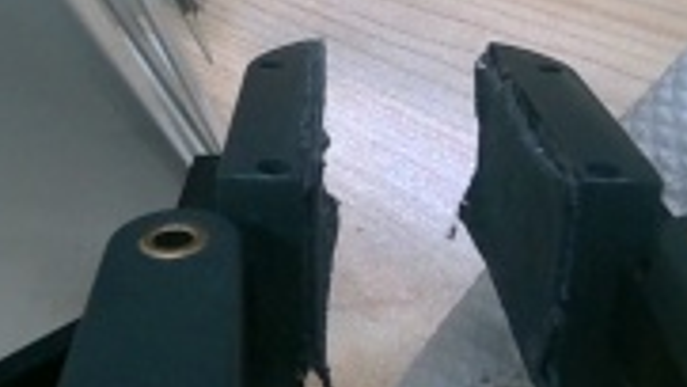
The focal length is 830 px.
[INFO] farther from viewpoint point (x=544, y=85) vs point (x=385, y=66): Point (x=385, y=66)
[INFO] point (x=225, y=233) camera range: 3 in
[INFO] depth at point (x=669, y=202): 4 in
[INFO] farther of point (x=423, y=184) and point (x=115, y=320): Point (x=423, y=184)
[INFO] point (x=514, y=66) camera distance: 4 in
